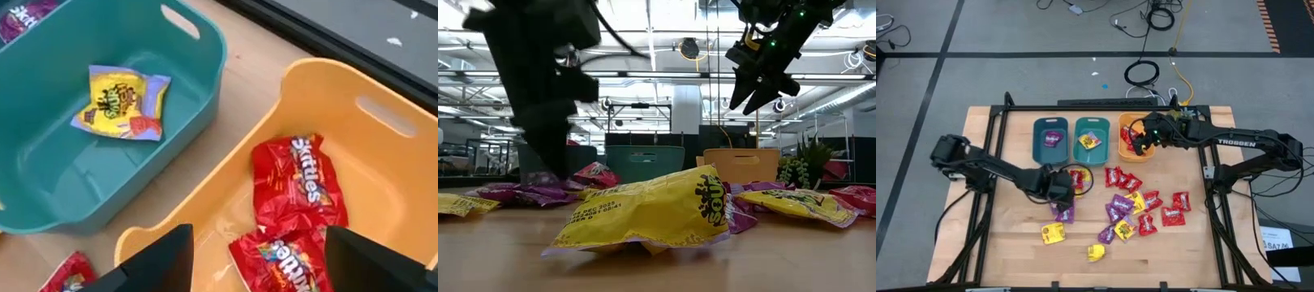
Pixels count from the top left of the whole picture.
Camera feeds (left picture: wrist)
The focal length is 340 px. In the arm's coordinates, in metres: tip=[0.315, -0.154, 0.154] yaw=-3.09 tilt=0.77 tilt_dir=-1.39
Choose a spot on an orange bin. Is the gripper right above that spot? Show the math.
Orange bin: at (437, 184)
Going straight down, the gripper lands at: (266, 282)
Gap right in the image ≈ 0.118 m
Gap up in the image ≈ 0.059 m
Image right, in the arm's axes = (cos(yaw), sin(yaw)) = (cos(-3.09), sin(-3.09)) = (-0.999, -0.052)
Image up, in the arm's axes = (-sin(yaw), cos(yaw)) = (0.052, -0.999)
Move = gap right × image right + gap up × image up = 0.118 × (-0.999, -0.052) + 0.059 × (0.052, -0.999) = (-0.115, -0.065) m
Goal = tip + move = (0.315, -0.154) + (-0.115, -0.065) = (0.200, -0.219) m
Distance to move = √((-0.115)² + (-0.065)²) = 0.132 m
Lined up (within 0.02 m)? 0.132 ≥ 0.02, so no
